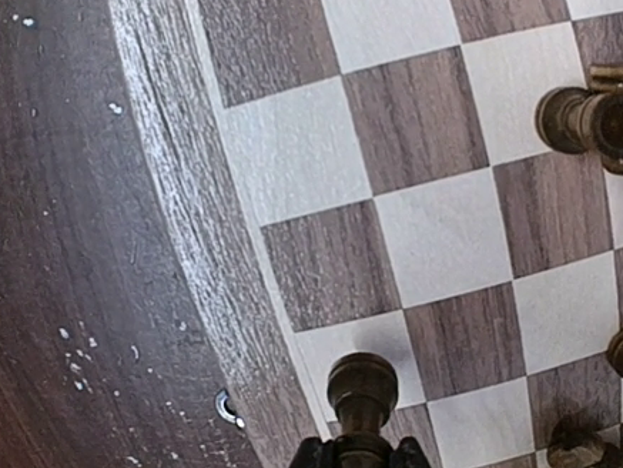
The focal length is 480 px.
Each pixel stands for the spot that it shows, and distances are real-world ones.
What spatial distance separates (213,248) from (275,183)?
0.025 metres

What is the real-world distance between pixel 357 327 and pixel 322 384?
0.068ft

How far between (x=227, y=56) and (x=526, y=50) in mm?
73

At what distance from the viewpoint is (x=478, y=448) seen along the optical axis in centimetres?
13.3

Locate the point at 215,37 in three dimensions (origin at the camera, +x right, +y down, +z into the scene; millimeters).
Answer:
(-24, -48, 112)

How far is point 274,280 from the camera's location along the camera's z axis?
0.413ft

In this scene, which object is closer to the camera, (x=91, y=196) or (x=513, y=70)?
(x=513, y=70)

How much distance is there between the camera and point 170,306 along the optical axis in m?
0.160

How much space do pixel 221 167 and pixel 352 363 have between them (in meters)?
0.058

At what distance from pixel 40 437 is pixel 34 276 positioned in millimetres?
83

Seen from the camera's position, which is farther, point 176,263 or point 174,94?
point 176,263

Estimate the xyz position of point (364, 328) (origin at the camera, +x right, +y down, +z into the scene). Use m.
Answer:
(0.014, 0.025, 0.126)

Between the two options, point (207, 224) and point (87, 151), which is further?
point (87, 151)

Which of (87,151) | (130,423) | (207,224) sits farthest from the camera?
(130,423)

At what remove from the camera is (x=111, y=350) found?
16.8 cm

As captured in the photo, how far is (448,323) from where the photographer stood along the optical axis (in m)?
0.123

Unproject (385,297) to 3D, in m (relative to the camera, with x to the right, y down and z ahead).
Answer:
(0.019, 0.016, 0.123)

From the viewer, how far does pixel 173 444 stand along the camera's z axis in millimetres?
176

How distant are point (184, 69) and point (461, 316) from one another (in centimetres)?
9.5

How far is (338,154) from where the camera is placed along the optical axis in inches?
4.54

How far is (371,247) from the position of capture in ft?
0.395

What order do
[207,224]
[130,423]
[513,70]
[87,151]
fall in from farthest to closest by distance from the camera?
1. [130,423]
2. [87,151]
3. [207,224]
4. [513,70]

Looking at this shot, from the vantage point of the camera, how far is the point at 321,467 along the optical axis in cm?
8.2
